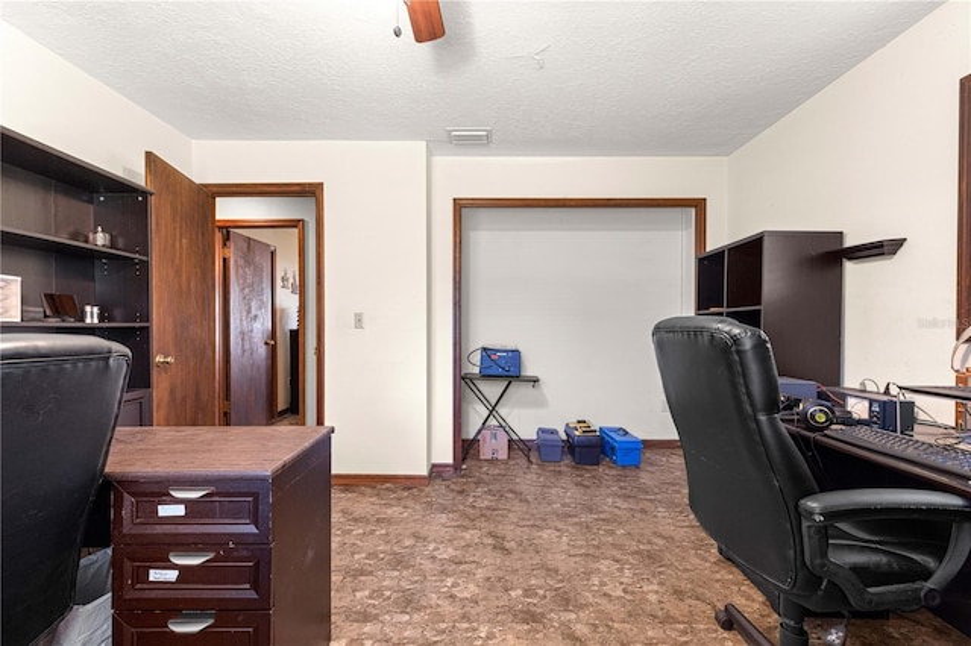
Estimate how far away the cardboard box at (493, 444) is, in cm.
362.3
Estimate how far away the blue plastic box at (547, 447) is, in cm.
355.7
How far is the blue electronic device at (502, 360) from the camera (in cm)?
366.8
